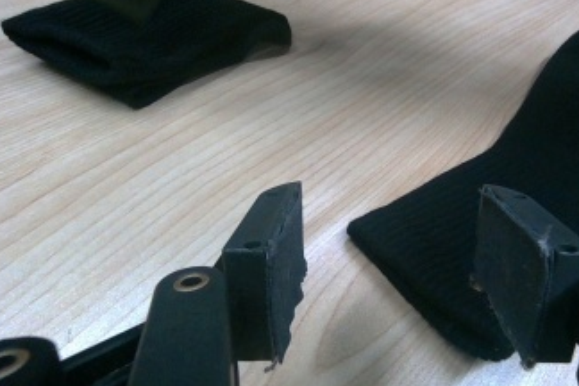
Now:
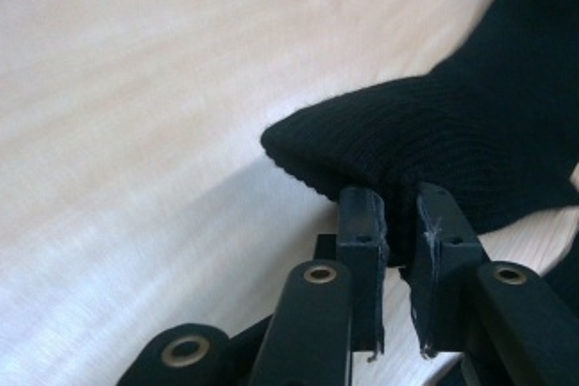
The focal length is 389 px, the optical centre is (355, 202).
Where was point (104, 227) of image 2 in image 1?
[91, 121]
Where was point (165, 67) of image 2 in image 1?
hidden
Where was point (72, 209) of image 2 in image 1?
[69, 110]
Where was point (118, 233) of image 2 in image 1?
[101, 125]
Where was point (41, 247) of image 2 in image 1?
[42, 130]
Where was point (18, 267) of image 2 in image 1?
[22, 140]
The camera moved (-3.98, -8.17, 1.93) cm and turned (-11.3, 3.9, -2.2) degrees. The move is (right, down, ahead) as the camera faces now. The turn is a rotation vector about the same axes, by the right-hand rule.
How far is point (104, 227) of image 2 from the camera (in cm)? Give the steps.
Same point in image 1: (91, 121)
Lens distortion: small
With the camera's turn undone = (91, 121) rotated by (11.3, -3.9, 2.2) degrees = (35, 17)
Shift in y = 17 - 227 = -210 px
Pixels from centre = 17 - 202 = -185 px
Depth = (focal length * move down - pixels from centre * move ahead) / shift = (389 * (-8.17) - (-185) * 1.93) / (-210) = (-3178.13 - (-357.05)) / (-210) = -2821.08 / (-210) = 13.4 cm
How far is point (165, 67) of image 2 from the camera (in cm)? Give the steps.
Same point in image 1: hidden, so can't triangulate
Depth ≈ 16.9 cm
